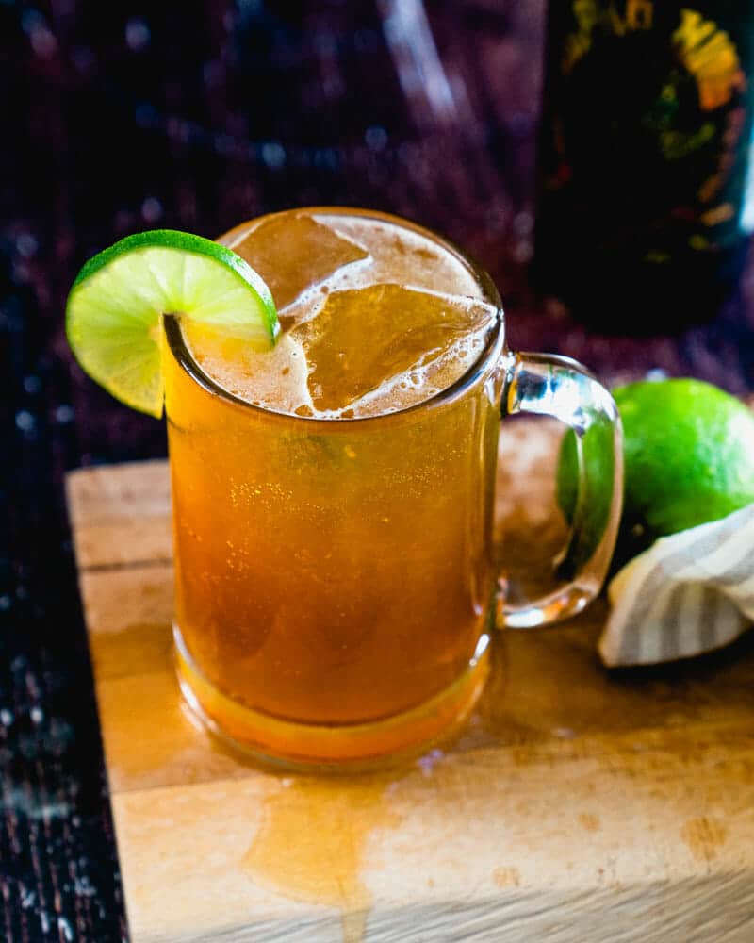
In this image, the depth of the glass mug near 364,548 is roughly fifty-three centimetres.
The point at 676,334 sits seventy-six centimetres from the camera.
The z-distance from the camera to the clear ice cube near 295,254 is fifty-six centimetres.
The estimated depth of the glass base of mug near 323,736 from the camera is fifty-seven centimetres.
